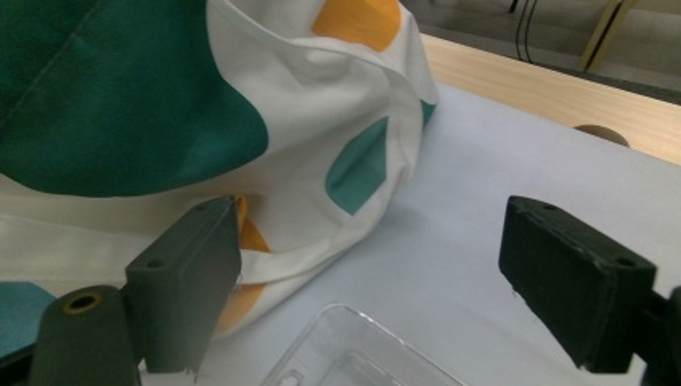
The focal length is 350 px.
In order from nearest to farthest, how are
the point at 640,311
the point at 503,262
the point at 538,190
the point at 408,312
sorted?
the point at 640,311 < the point at 503,262 < the point at 408,312 < the point at 538,190

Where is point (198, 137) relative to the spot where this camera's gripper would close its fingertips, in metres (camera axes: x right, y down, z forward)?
(-0.083, -0.035, 0.069)

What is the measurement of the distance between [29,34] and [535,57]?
1.62m

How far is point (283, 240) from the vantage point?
0.25 metres

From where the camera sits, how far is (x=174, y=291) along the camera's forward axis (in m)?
0.06

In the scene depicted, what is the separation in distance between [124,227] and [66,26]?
10.1 centimetres

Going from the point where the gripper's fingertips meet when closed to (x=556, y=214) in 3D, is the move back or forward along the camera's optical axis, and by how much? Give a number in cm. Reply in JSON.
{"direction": "back", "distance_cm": 2.7}

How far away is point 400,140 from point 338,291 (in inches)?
4.29

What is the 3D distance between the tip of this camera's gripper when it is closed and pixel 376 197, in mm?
119

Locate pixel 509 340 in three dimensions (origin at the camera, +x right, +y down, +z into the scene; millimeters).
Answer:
(101, 88, 206)

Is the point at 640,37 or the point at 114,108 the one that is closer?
the point at 114,108

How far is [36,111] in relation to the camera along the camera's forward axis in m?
0.13

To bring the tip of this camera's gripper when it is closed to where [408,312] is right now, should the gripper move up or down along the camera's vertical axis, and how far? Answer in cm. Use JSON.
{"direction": "down", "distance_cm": 7.0}

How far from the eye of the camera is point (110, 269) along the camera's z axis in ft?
0.56

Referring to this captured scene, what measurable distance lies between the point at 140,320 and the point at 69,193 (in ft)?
0.42

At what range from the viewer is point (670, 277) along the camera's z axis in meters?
0.21

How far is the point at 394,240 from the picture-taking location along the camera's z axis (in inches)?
10.00

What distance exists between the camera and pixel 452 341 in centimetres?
20.9

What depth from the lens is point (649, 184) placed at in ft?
0.83

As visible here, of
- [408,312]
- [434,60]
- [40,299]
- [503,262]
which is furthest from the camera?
[434,60]

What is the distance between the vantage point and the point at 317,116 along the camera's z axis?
21.8cm

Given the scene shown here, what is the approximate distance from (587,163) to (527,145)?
4.4 centimetres

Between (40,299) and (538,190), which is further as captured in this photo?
(538,190)

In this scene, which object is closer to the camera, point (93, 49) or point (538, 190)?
point (93, 49)

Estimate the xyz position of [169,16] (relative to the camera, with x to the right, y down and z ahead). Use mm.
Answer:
(-76, -78, 155)

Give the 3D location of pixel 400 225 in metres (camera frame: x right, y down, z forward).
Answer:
(0.045, 0.025, 0.261)

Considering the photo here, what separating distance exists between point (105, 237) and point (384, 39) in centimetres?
22.3
